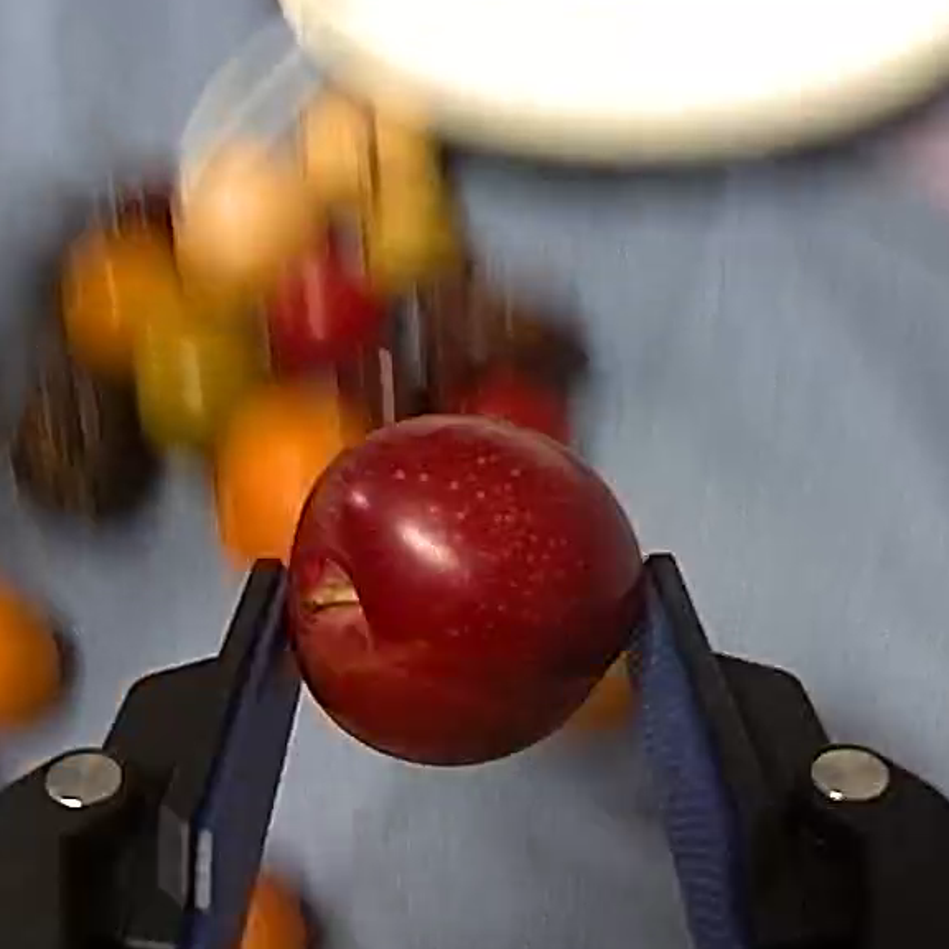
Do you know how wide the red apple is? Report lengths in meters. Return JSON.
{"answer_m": 0.037}
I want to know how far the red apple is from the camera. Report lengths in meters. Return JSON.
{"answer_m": 0.097}
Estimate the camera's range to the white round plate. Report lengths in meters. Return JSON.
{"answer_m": 0.235}
